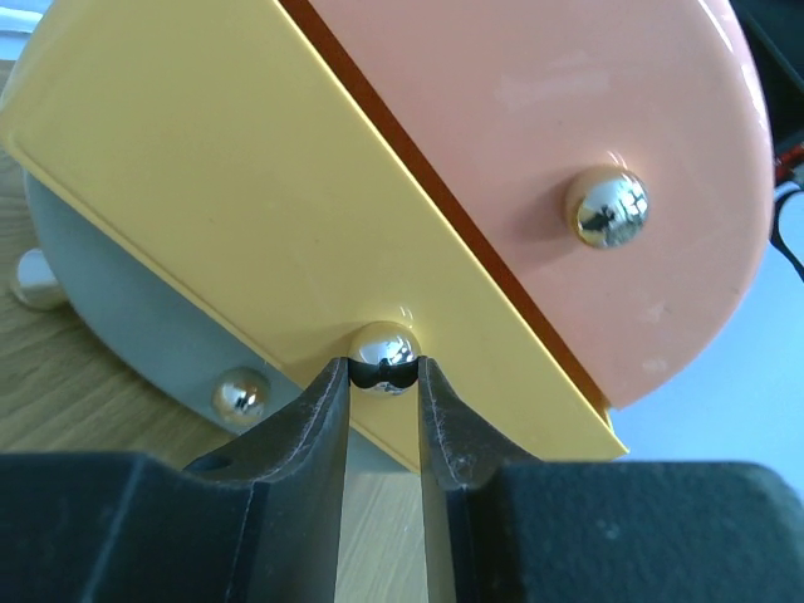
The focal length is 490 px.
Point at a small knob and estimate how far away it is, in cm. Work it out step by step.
Position in the image: (607, 197)
Opposite edges: (567, 207), (648, 207)
Apparent span = 648 − 567 = 81 px
True span ≈ 2.1 cm
Depth = focal length × true span ÷ apparent span = 490 × 2.1 ÷ 81 = 12.7 cm
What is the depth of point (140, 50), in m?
0.108
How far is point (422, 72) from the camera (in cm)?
11.9
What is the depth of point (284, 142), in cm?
12.1
